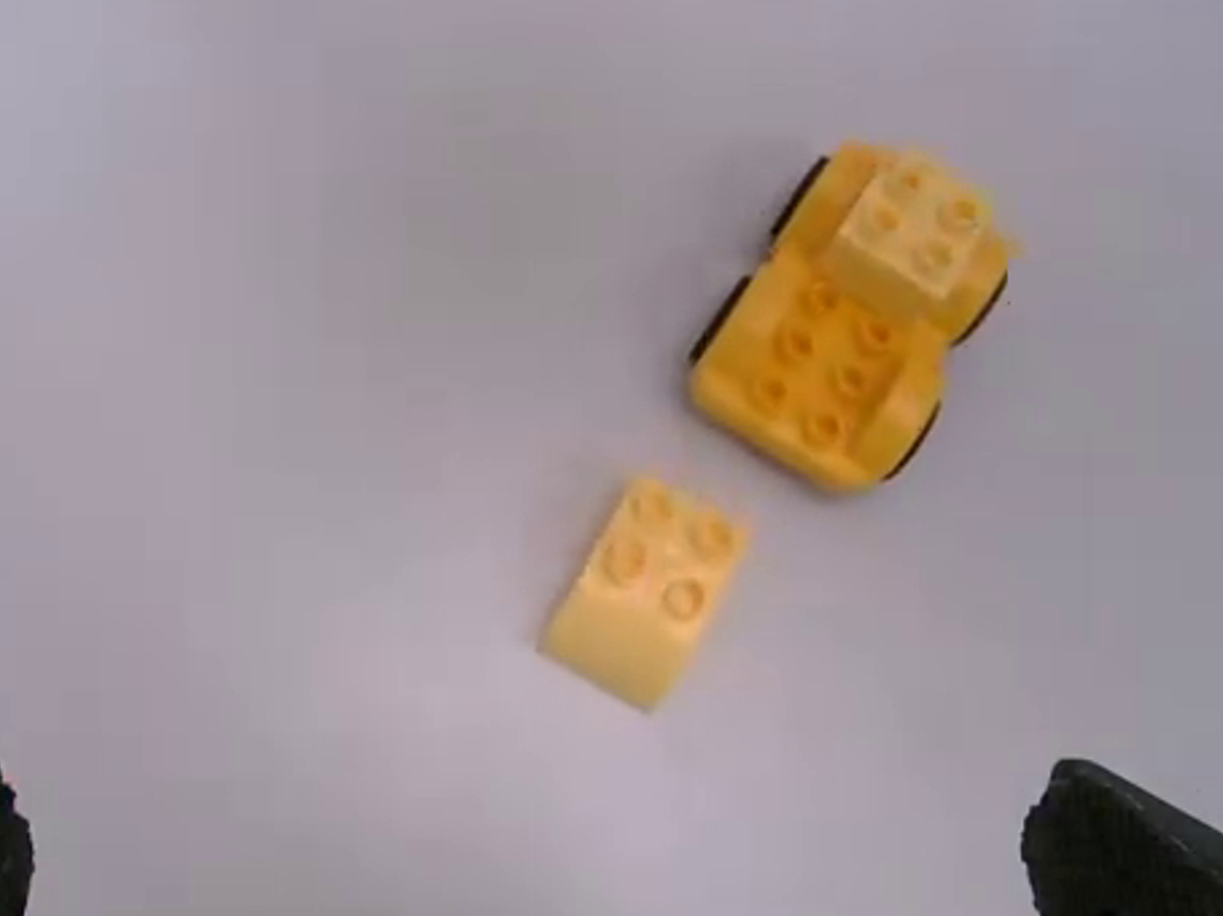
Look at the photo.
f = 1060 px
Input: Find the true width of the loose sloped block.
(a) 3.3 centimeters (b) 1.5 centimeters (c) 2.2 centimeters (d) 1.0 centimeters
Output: (a)
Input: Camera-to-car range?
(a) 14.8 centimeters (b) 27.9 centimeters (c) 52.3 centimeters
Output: (b)
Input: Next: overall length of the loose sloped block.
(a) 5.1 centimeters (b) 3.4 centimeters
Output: (a)
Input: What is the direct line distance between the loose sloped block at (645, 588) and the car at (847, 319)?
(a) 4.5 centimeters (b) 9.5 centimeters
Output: (b)
